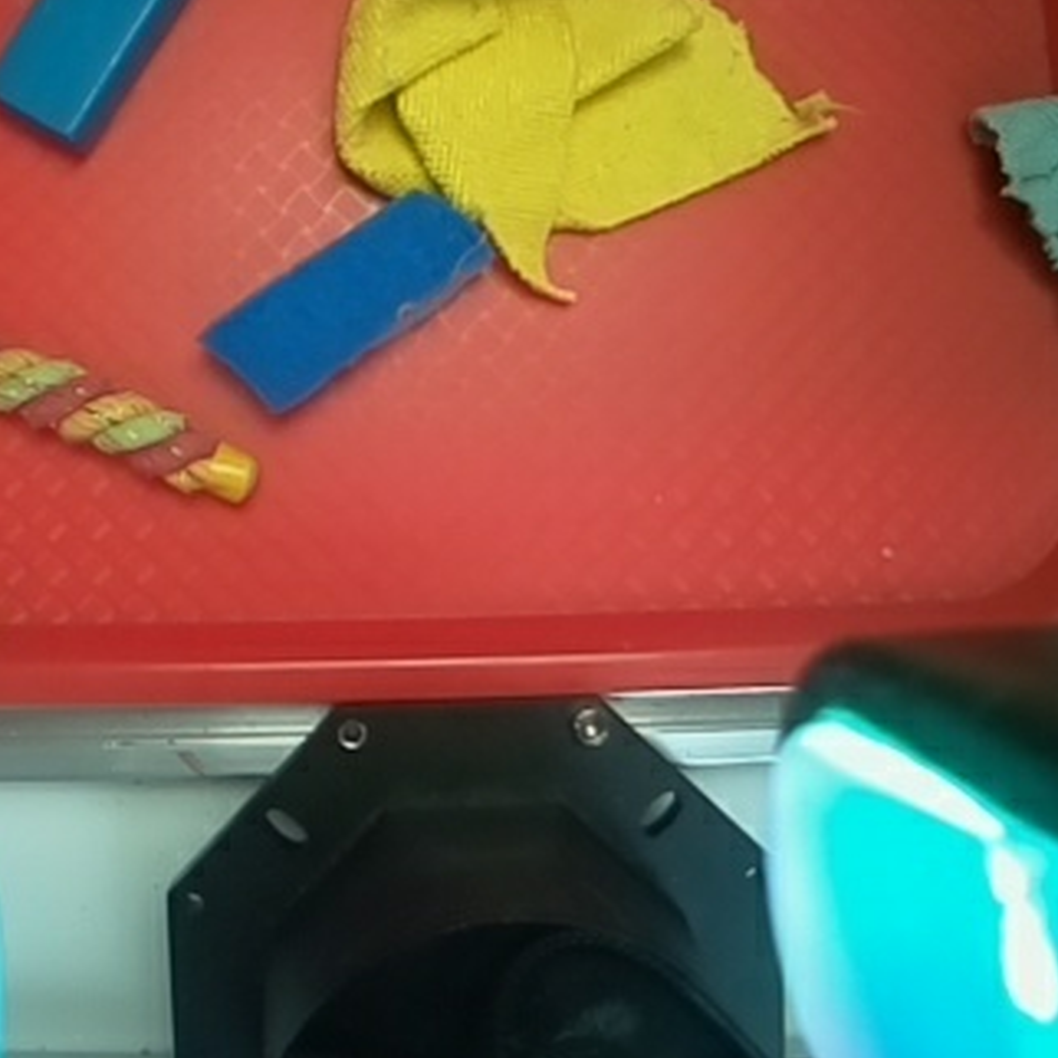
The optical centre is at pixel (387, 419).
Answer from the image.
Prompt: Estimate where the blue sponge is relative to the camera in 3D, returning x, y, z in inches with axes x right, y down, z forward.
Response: -0.4, -1.1, 10.6

